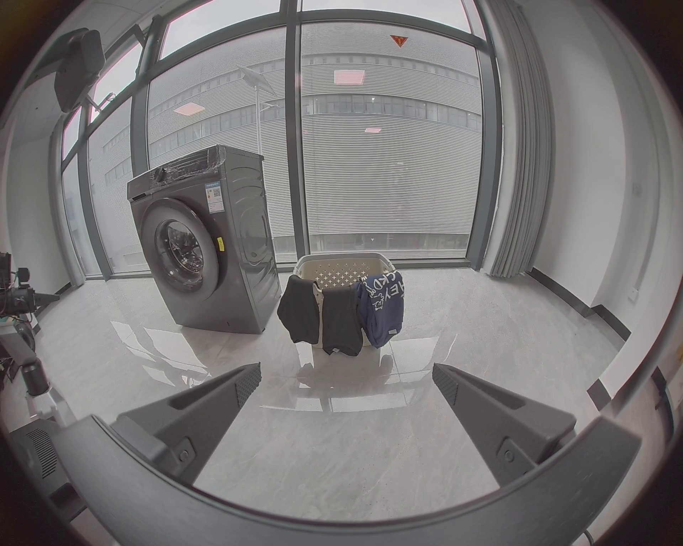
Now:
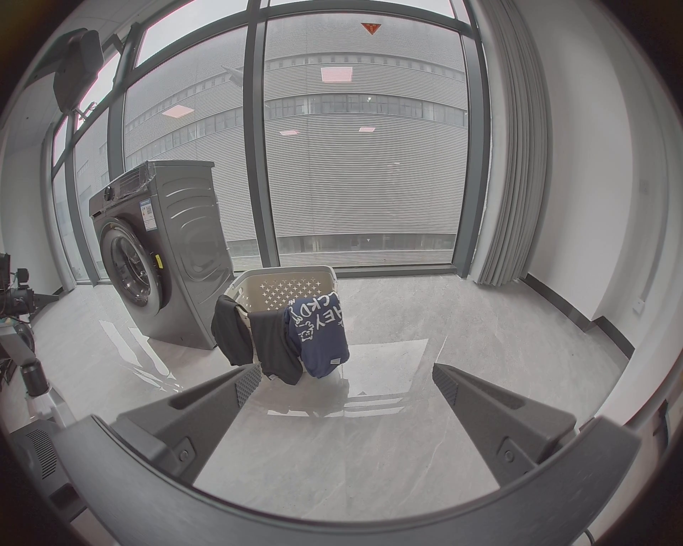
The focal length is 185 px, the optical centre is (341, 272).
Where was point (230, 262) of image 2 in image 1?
[273, 254]
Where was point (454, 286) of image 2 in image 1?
[469, 277]
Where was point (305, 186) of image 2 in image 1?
[339, 183]
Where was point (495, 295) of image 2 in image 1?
[506, 286]
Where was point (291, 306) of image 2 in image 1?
[365, 281]
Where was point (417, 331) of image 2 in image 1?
[445, 313]
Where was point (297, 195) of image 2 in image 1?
[331, 192]
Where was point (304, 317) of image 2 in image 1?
[377, 290]
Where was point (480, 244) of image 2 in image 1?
[491, 240]
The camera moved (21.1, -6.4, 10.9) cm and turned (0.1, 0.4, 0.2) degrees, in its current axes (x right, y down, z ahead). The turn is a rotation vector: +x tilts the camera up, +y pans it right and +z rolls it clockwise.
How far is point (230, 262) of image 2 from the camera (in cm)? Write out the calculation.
Match in image 1: (273, 254)
Lens distortion: too large to triangulate
Estimated depth ≈ 93.1 cm
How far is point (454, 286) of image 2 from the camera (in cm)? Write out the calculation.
Match in image 1: (469, 277)
Lens distortion: too large to triangulate
Estimated depth ≈ 121.6 cm
